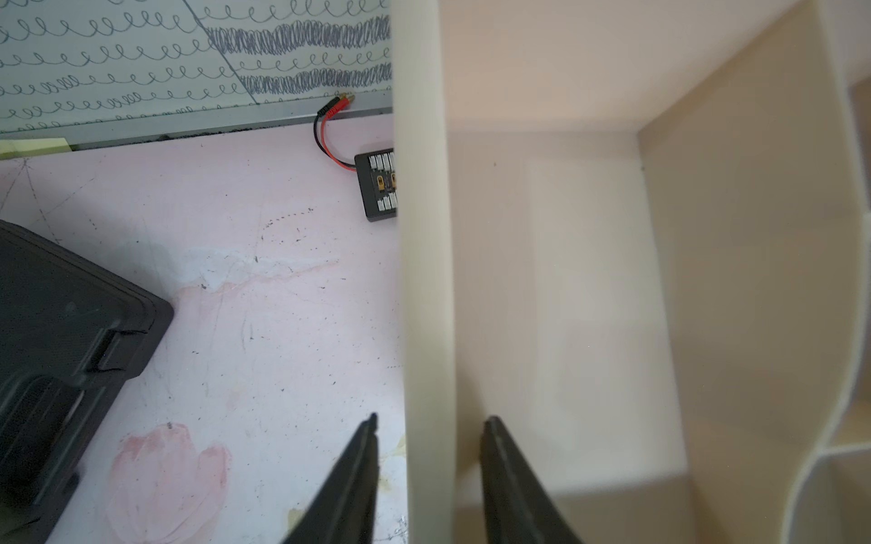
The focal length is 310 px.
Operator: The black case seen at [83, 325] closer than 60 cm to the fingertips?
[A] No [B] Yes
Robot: B
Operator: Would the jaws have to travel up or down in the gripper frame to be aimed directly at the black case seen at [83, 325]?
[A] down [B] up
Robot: A
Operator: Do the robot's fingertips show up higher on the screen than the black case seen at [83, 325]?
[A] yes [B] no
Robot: B
